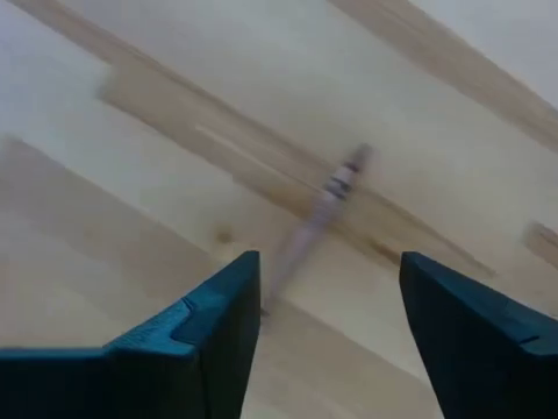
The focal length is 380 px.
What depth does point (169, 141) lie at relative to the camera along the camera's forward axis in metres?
0.158

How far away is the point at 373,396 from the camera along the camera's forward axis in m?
0.169

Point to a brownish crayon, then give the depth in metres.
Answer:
[324, 210], 0.160 metres

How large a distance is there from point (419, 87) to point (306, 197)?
0.216 ft

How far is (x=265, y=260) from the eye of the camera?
6.40 inches

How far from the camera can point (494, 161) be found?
156 millimetres

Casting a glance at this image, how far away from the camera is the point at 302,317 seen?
0.541 feet

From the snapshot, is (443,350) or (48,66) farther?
(48,66)

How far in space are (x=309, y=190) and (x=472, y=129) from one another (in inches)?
2.93

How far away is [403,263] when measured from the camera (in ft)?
0.340

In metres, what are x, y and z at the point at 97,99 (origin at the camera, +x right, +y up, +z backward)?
(-0.073, 0.044, -0.156)

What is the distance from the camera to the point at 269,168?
0.519ft

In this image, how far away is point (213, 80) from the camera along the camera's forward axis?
155 mm

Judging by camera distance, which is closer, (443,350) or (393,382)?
(443,350)

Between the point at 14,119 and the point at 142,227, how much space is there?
0.066 m

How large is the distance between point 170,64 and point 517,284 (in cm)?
17.7

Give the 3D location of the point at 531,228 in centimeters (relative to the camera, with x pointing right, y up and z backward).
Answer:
(11.2, -0.9, -15.9)
